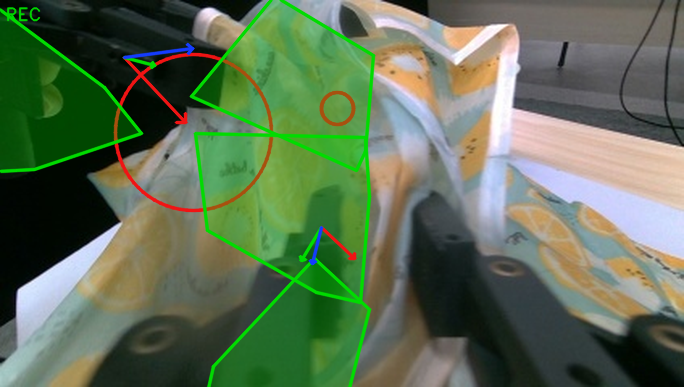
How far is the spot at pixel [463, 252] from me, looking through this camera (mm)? That's 73 millimetres.
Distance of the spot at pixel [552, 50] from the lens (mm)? About 1618 millimetres from the camera.
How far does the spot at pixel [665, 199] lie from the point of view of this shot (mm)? 306 millimetres, roughly.
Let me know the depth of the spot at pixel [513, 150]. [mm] Roughly 399 millimetres from the viewpoint.
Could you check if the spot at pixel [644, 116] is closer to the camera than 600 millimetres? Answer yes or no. no
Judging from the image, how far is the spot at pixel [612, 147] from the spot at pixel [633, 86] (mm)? My estimate is 1204 millimetres.
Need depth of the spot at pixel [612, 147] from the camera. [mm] That's 364 millimetres.
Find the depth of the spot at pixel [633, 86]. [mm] It's 1240 millimetres away.
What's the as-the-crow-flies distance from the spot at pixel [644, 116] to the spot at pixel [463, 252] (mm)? I get 1527 millimetres.
